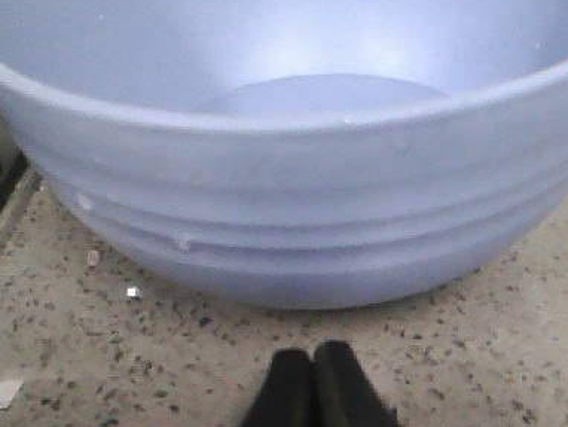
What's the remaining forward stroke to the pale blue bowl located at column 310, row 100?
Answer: 13 cm ahead.
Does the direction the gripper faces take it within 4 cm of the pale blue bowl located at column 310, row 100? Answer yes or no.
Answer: Yes
